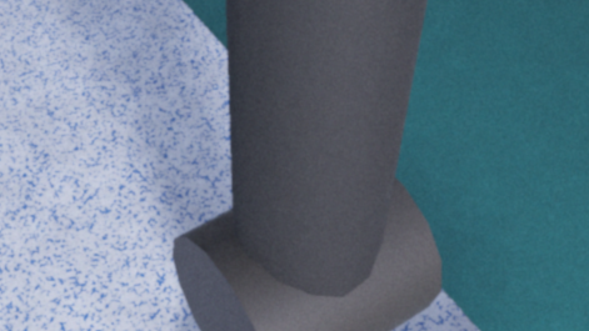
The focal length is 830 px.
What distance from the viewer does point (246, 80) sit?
0.930ft

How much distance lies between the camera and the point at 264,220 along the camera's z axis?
1.095 ft

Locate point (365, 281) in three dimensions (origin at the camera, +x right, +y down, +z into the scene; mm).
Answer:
(31, 52, 375)

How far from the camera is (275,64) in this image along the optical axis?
268 mm

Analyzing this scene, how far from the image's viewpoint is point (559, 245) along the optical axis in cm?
161.4

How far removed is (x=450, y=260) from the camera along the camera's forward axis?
158.2 centimetres

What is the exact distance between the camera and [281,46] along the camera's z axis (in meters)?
0.261

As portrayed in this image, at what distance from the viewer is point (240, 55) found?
280 millimetres

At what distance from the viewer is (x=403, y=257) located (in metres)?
0.384

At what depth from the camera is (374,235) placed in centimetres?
35.1
